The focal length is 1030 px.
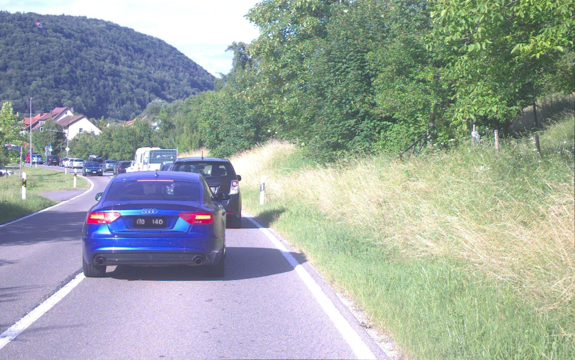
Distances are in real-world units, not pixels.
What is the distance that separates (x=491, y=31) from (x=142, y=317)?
1048cm

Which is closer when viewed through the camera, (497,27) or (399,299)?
(399,299)

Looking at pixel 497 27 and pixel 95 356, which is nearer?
pixel 95 356

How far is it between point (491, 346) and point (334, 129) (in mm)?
33072

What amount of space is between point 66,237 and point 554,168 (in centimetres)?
944

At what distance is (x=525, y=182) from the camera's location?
64.0 ft

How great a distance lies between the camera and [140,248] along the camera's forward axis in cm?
1227

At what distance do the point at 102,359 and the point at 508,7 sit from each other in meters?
10.2

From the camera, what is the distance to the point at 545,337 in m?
8.09

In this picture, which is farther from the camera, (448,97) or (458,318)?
(448,97)

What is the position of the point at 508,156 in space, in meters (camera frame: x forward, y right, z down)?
(22.32, 4.84, -0.43)

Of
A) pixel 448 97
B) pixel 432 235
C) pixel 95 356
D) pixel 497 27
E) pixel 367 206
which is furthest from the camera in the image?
pixel 448 97

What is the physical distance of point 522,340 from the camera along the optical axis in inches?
311

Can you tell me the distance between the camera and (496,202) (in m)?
18.2

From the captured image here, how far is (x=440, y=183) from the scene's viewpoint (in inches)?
971

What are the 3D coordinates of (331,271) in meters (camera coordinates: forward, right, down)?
(14.20, 0.63, 1.30)

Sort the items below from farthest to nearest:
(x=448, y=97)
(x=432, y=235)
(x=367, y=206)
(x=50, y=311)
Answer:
(x=448, y=97), (x=367, y=206), (x=432, y=235), (x=50, y=311)

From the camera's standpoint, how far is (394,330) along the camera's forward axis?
9.23 m

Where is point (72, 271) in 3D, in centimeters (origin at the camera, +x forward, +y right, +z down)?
(1412, -294, 130)

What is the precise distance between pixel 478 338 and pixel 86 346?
3.24m

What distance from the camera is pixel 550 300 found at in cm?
1008

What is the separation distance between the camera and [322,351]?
8.51 m

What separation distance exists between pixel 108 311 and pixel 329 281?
3.77 meters
